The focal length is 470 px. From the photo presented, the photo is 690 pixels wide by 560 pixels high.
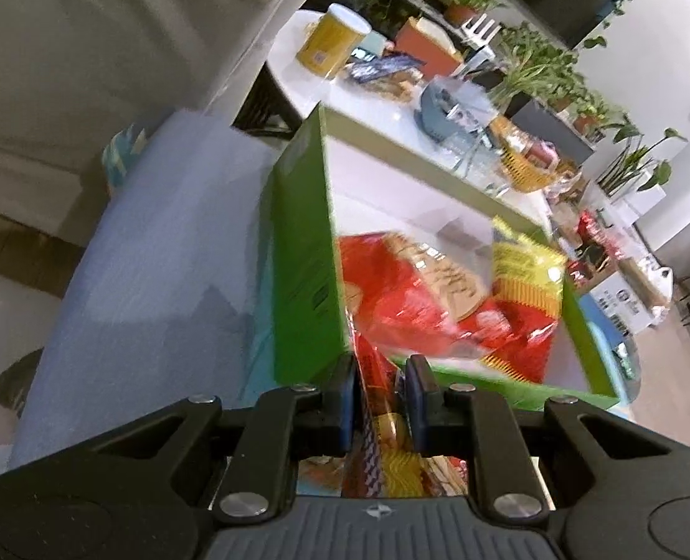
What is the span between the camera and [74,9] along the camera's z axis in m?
0.230

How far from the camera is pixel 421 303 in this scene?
22.8 cm

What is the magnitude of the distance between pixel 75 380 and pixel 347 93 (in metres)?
0.654

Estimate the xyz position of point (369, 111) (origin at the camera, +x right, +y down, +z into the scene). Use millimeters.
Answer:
(38, -272, 719)

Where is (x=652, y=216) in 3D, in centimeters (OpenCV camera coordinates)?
(251.5, -50.5, 319.3)

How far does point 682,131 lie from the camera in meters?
2.407

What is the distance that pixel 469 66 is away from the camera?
41.10 inches

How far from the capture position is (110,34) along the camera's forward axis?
0.256 metres

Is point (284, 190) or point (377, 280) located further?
point (284, 190)

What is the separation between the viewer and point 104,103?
13.53 inches

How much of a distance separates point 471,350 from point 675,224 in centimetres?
403.8

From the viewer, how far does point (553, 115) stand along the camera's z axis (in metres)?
2.159

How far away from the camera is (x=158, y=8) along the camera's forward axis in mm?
231

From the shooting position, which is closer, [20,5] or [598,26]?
[20,5]

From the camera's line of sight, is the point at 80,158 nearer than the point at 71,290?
No

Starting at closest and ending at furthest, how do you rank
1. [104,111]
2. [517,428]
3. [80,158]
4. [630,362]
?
[517,428]
[104,111]
[80,158]
[630,362]

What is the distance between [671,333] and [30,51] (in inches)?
136.65

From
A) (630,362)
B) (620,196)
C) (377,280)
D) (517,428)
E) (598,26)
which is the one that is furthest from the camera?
(620,196)

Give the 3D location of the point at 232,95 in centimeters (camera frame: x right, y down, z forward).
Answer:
(-13.9, -22.2, 52.3)

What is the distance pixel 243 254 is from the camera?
26.8cm

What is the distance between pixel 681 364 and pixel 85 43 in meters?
3.291

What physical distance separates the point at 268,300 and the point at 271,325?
15 mm

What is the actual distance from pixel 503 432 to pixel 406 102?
857mm
